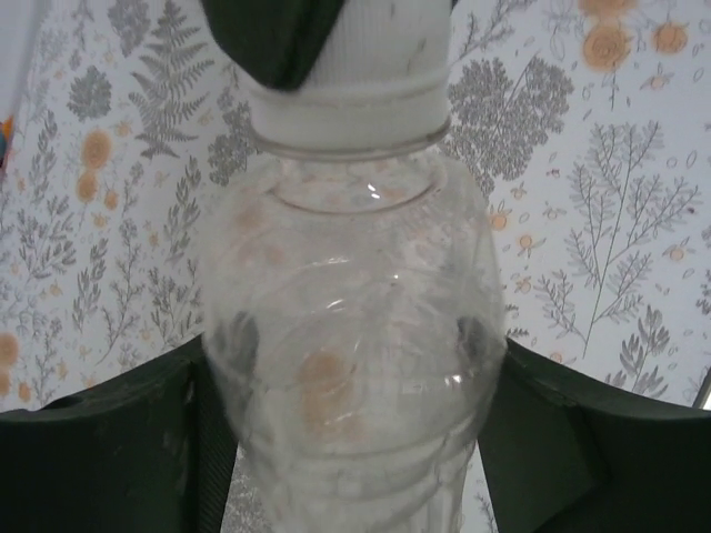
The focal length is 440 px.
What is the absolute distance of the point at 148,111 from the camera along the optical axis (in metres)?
0.437

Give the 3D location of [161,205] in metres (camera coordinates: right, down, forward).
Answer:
(-0.189, -0.061, 0.433)

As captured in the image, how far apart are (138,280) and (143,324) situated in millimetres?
46

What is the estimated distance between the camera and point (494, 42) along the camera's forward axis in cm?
33.0

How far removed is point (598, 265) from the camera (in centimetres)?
30.9

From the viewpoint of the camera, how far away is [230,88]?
40.6 centimetres

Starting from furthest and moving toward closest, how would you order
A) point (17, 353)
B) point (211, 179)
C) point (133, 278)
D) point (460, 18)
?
point (17, 353), point (133, 278), point (211, 179), point (460, 18)

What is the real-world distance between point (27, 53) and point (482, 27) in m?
0.513

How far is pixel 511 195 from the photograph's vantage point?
12.89 inches

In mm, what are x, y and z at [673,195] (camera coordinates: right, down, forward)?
(220, -49, 294)

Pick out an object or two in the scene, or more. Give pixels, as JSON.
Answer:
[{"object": "clear bottle", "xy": [347, 332]}]

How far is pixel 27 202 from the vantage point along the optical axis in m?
0.495

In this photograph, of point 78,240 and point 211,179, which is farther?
point 78,240

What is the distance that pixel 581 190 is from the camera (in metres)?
0.312

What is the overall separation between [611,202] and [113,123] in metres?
0.469

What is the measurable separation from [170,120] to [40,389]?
34.0 cm

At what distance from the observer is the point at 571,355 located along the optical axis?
0.315 metres

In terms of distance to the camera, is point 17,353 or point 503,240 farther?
point 17,353
